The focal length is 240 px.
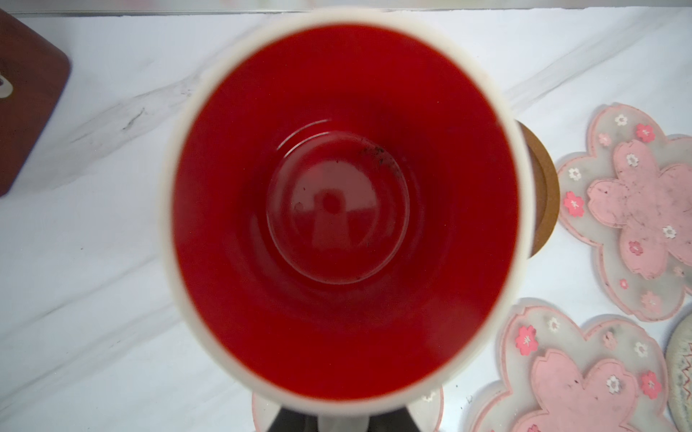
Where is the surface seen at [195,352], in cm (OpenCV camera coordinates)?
(-9.4, 8.5, 15.5)

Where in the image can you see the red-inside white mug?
(345, 209)

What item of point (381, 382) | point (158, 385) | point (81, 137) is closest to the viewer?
point (381, 382)

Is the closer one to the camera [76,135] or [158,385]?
[158,385]

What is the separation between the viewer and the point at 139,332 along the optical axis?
0.508 ft

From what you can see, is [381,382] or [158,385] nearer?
[381,382]

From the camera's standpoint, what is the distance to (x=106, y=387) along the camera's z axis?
0.149 meters

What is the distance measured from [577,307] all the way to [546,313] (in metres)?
0.024

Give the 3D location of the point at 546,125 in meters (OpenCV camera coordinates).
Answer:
(0.165, -0.064, 0.195)

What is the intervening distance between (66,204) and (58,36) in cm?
12.4

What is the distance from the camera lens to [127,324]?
0.510 feet

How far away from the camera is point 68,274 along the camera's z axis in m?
0.158

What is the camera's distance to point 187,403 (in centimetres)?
15.0

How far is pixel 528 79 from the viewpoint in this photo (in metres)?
0.201

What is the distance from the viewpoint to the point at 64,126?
17.3cm

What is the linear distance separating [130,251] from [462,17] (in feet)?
1.009

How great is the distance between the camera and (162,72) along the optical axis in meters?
0.184

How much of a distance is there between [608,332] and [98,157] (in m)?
0.379
